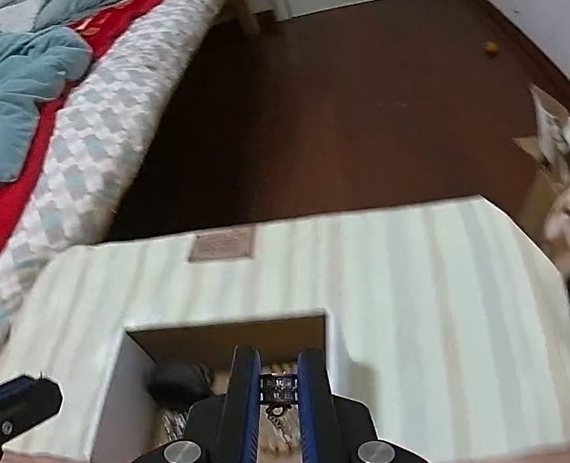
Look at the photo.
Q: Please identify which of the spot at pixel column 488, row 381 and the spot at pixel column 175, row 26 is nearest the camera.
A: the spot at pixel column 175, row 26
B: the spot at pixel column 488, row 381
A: B
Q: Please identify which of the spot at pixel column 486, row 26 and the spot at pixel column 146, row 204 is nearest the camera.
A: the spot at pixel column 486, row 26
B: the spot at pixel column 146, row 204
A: B
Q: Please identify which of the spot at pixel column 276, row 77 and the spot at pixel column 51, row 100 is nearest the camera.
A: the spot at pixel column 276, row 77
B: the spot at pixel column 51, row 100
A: B
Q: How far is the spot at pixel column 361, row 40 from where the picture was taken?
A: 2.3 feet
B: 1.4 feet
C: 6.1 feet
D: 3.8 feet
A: C
